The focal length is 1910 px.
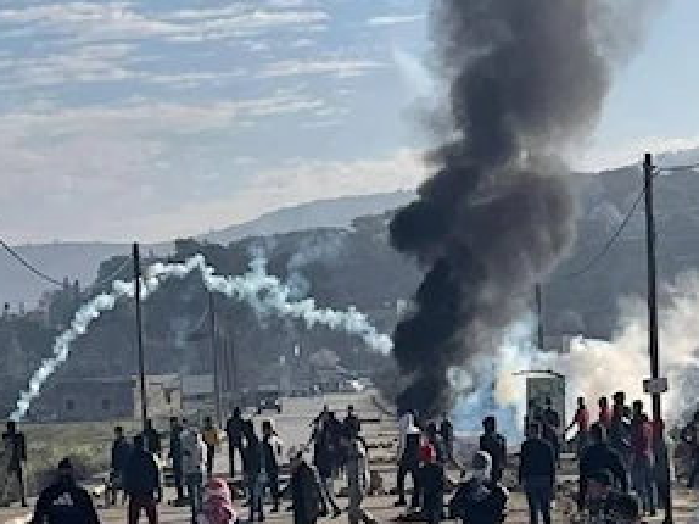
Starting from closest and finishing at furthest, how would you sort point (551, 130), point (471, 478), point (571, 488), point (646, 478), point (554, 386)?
point (471, 478) < point (646, 478) < point (571, 488) < point (554, 386) < point (551, 130)

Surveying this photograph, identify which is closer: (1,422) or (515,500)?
(515,500)

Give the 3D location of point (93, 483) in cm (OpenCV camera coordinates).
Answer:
(-656, 570, 4964)

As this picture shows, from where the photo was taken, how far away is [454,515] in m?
16.0

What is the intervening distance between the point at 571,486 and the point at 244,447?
7.61 metres

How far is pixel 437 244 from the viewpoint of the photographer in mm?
64094

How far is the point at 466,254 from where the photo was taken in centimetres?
6346

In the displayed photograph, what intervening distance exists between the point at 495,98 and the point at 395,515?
2952 cm

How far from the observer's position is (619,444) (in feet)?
89.4

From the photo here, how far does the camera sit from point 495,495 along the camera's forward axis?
14602 mm

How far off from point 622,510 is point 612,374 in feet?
191

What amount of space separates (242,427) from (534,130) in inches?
1150

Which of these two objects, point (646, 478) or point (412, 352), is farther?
point (412, 352)

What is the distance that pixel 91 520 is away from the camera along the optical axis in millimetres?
18064

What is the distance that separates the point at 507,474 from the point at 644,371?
29.9 meters

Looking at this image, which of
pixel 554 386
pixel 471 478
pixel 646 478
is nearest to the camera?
pixel 471 478

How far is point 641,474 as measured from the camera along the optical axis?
26.9 meters

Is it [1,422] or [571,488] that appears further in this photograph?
[1,422]

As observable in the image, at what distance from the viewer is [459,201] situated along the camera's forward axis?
6288 centimetres

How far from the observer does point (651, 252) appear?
34957mm

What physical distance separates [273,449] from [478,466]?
1581 cm

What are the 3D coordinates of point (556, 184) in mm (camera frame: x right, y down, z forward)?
(6732, -2541, 61983)

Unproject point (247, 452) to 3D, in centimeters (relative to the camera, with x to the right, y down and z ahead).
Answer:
(-163, 304, 3070)
